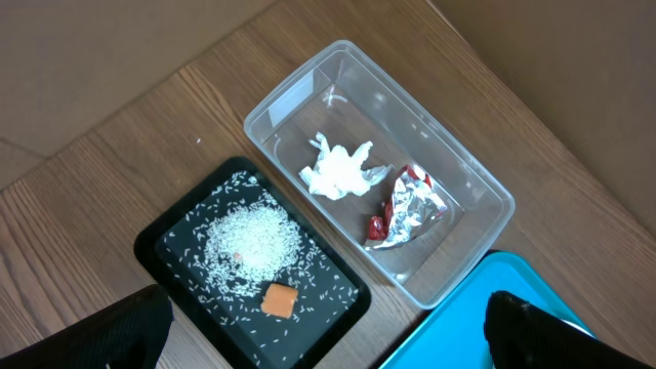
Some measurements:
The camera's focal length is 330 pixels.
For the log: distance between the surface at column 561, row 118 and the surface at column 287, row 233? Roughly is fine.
47 centimeters
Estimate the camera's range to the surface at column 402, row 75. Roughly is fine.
54 centimeters
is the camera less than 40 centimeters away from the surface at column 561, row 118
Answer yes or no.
no
